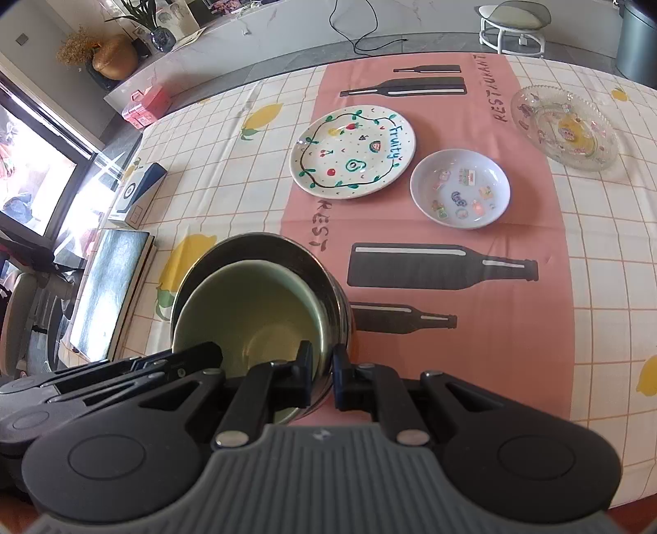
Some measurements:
Is the surface at (585, 317) more than 10 cm from where the picture was taken? Answer yes or no.
Answer:
Yes
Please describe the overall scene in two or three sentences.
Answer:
A black gripper is positioned at a table covered with a white grid-patterned cloth bearing lemon designs and a pink section printed with dark bottles. Several bowls and plates rest on the table, with a box and a book-like object to the left. A stool and a dark bin can be seen in the background.
The green bowl seen at (246, 316) — depth in centimetres? No need to be exact.
Answer:
18
How far apart are the green bowl seen at (246, 316) and the surface at (100, 323) in real space, point to point in centimetres? No need to be exact.
Answer:
33
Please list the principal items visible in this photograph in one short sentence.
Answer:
The photograph shows bowls, plates, a book-like object, a box, a patterned table covering and a black gripper.
Tell me how far into the scene the surface at (426, 51) sits, measured from the camera. In centimetres, please. No need to be exact.
Answer:
94
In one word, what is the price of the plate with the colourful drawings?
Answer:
Unknown
